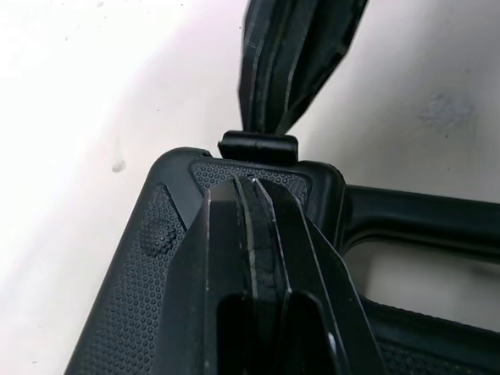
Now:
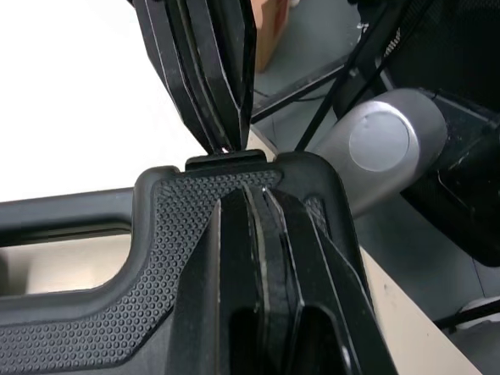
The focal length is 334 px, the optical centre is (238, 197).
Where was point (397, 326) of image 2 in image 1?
out of view
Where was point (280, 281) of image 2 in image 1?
on the gripper
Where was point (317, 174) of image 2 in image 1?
moved
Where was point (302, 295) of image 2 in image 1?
on the gripper
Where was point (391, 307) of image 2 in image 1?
out of view
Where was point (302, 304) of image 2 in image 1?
on the gripper
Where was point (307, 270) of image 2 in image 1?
on the gripper
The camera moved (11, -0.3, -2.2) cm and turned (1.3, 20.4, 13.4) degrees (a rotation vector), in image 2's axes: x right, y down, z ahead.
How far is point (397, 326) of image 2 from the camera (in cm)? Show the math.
In image 1: out of view, so can't triangulate
Depth ≈ 15.1 cm
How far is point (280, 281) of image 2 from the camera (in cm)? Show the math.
In image 1: it moves with the camera, so can't triangulate
Depth ≈ 6.0 cm
